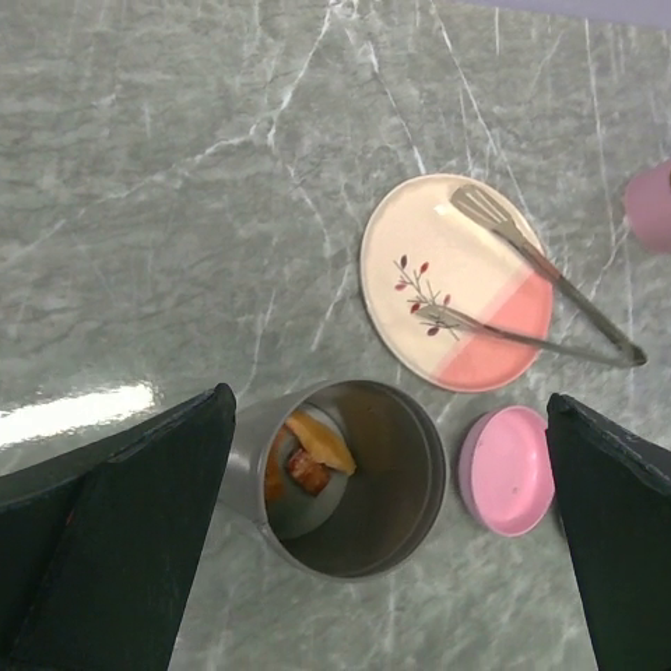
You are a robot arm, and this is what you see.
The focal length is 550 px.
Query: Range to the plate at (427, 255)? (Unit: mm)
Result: The plate at (427, 255) sits about 505 millimeters away.
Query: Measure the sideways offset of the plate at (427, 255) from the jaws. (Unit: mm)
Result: It comes to 17 millimeters right.
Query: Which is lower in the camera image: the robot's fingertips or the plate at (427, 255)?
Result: In the camera image, the robot's fingertips appear lower than the plate at (427, 255).
